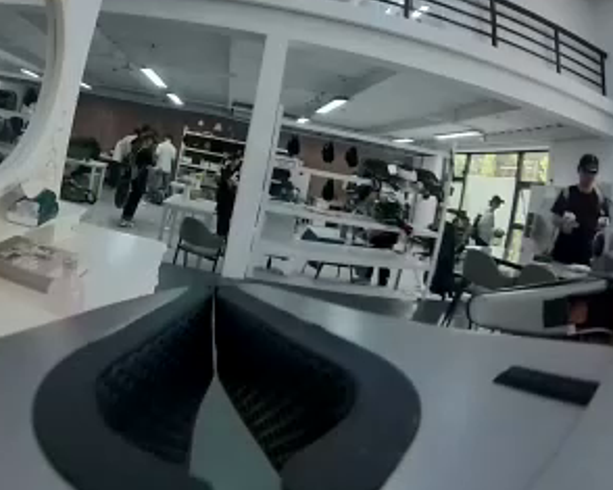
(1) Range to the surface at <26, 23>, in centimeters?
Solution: It's roughly 45.8 centimeters from the lens.
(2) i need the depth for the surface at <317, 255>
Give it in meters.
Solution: About 3.531 meters from the camera.
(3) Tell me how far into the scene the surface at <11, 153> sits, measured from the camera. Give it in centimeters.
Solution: It's 59.6 centimeters away.
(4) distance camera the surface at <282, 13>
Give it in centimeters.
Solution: It's roughly 236.4 centimeters from the lens.
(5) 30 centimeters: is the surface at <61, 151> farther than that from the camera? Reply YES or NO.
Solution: YES.
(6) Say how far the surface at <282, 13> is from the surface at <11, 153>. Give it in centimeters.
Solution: Just about 265.8 centimeters.
